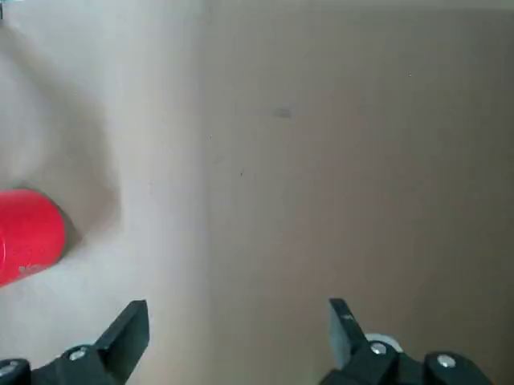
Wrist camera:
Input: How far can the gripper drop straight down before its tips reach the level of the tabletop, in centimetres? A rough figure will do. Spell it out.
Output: Fifty-one centimetres.
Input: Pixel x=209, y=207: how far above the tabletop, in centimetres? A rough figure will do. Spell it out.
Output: Zero centimetres.
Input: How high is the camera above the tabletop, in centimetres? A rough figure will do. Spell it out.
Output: Sixty-six centimetres.
